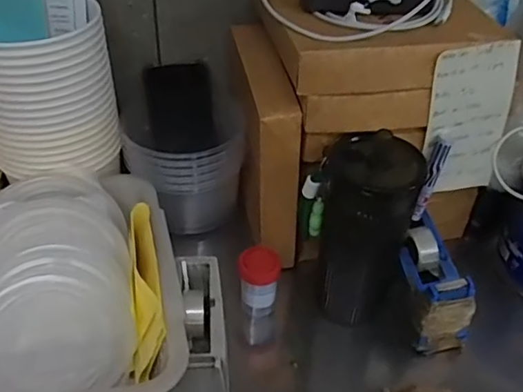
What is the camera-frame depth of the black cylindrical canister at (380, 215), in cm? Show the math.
Edges: (391, 131), (328, 318)
Real span across the line of sight ≈ 19.9 cm
Span in the image = √((391 − 328)² + (318 − 131)²) = 197 px
Focal length ≈ 540 px
Depth = focal length × real span ÷ span in the image = 540 × 19.9 ÷ 197 = 54.5 cm
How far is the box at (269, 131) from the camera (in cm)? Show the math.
Edges: (262, 26), (282, 266)
Real span across the line of sight ≈ 27.3 cm
Span in the image = √((282 − 262)² + (266 − 26)²) = 241 px
Depth = focal length × real span ÷ span in the image = 540 × 27.3 ÷ 241 = 61.2 cm
